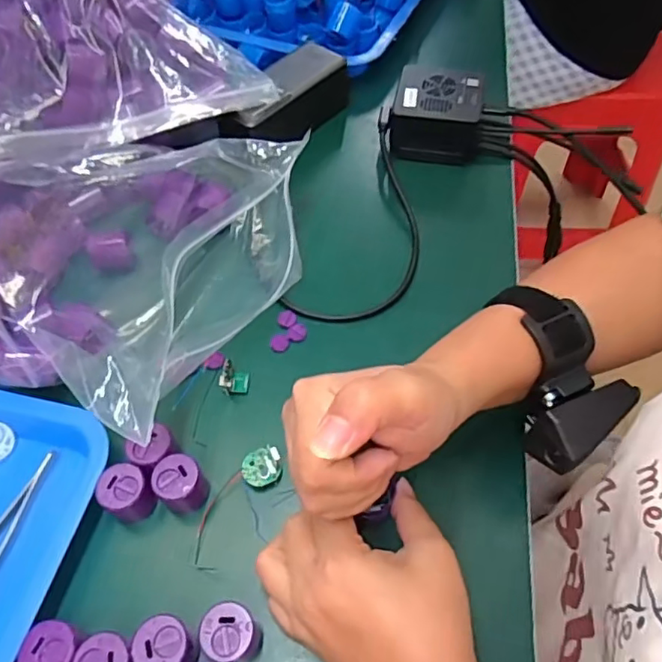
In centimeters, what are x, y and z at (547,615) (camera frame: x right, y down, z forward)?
(13.5, 17.7, 36.4)

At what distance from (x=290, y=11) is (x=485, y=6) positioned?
0.385 meters

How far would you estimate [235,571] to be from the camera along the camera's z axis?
13.67 inches

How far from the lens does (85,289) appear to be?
1.593 feet

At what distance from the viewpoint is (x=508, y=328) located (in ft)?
1.047

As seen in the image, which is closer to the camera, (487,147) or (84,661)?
(84,661)

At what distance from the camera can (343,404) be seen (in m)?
0.235

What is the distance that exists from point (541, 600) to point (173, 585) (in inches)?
9.10

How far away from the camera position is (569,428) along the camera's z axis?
311 mm

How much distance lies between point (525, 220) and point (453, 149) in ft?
2.633

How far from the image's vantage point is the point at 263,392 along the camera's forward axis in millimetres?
415

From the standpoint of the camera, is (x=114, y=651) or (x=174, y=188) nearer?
(x=114, y=651)

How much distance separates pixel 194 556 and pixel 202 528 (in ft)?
0.058

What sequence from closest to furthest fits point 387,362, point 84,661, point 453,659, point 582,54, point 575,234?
1. point 453,659
2. point 84,661
3. point 387,362
4. point 582,54
5. point 575,234

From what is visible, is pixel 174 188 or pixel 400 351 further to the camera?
pixel 174 188

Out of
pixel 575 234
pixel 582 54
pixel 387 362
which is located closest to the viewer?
pixel 387 362

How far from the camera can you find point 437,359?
30.6 cm

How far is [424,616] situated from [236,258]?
0.998 feet

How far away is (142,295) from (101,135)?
0.133m

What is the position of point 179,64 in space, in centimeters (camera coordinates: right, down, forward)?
(-12.5, -22.0, 48.1)

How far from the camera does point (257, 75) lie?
1.642 ft

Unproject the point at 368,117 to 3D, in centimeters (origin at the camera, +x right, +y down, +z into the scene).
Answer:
(3.9, -21.8, 59.7)

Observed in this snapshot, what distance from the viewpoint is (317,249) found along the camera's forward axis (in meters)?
0.519
